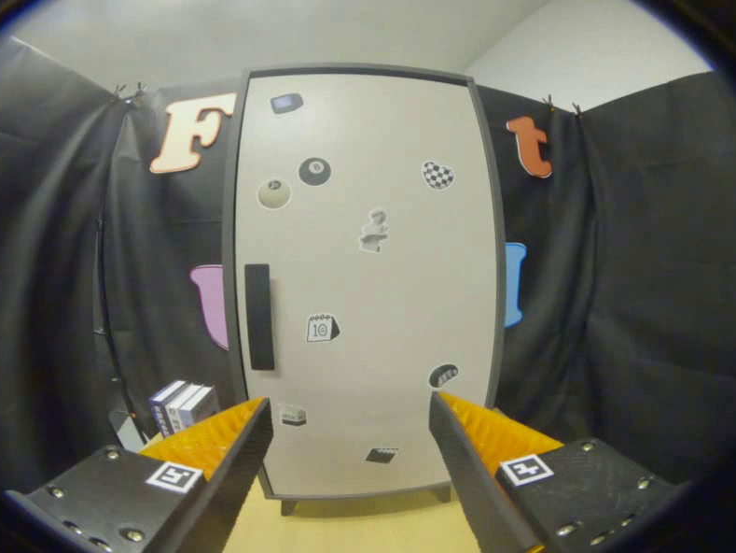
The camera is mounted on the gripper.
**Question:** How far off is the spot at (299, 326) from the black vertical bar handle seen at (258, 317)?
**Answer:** 5.6 cm.

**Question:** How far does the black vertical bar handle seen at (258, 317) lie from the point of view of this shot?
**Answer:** 36.3 cm.

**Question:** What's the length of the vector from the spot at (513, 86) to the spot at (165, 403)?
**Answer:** 243.3 cm.

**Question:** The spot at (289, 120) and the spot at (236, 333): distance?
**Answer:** 34.9 cm.

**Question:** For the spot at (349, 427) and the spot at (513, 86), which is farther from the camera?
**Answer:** The spot at (513, 86).

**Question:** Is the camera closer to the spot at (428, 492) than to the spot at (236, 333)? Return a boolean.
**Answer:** False

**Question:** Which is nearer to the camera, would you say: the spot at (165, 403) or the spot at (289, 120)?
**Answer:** The spot at (289, 120).

